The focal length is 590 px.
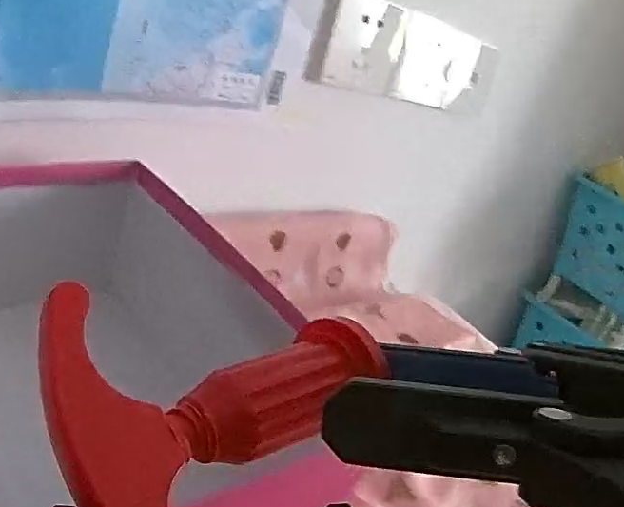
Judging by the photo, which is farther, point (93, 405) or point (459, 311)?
point (459, 311)

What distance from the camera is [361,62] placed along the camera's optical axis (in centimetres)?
49.1

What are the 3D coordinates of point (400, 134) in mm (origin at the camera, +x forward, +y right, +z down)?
(574, 90, -119)

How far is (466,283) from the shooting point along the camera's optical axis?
0.82 meters

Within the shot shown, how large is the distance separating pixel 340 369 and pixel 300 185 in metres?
0.39

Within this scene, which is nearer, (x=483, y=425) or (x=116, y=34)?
(x=483, y=425)

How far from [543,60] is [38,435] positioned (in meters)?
0.69

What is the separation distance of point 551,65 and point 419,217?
0.28 m

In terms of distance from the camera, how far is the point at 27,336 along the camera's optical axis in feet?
1.12

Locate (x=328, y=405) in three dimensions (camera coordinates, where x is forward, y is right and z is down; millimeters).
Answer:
(121, 4, 32)

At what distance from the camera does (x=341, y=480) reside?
23.1 cm

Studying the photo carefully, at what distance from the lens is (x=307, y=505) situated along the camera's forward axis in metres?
0.22

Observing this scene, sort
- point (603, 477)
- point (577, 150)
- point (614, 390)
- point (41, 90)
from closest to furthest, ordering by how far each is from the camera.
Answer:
point (603, 477) < point (614, 390) < point (41, 90) < point (577, 150)

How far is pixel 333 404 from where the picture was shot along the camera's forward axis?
120 mm

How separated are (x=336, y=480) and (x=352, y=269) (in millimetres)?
357

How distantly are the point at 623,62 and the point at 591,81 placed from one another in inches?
4.71

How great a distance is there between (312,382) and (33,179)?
253mm

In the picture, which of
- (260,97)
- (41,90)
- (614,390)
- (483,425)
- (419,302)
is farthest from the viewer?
(419,302)

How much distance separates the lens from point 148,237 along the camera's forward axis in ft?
1.19

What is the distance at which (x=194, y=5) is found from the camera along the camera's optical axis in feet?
1.22

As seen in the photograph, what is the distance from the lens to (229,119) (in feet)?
1.45

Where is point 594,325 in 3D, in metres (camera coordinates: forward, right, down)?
(0.884, 0.468, 0.096)

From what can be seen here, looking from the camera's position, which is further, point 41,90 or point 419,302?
point 419,302
